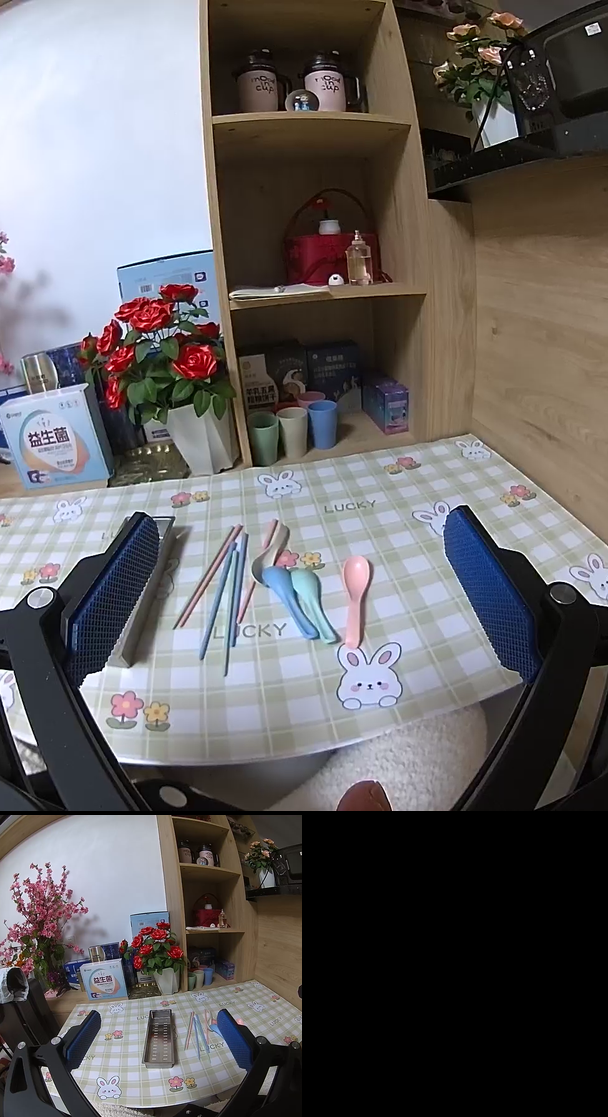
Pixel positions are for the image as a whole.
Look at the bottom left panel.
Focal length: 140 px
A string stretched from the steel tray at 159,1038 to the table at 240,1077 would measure 13.0 inches.
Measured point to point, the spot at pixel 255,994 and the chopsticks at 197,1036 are 19.1 inches apart.
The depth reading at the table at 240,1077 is 10.2 inches.
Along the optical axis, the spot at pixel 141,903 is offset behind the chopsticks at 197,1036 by 20.8 inches.
